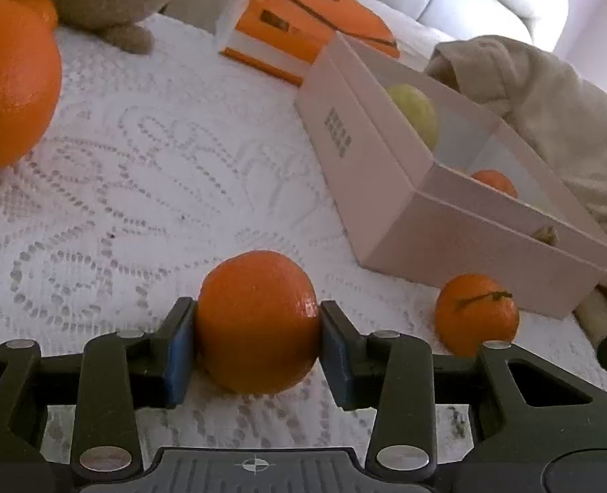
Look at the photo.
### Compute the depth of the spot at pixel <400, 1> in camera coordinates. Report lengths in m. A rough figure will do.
1.61 metres

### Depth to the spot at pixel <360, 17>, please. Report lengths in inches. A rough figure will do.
17 inches

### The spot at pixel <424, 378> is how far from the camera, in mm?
88 millimetres

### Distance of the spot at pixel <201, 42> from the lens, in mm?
393 millimetres

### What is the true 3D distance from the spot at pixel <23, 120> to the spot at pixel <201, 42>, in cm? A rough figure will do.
28 centimetres

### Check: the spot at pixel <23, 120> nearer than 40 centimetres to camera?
yes

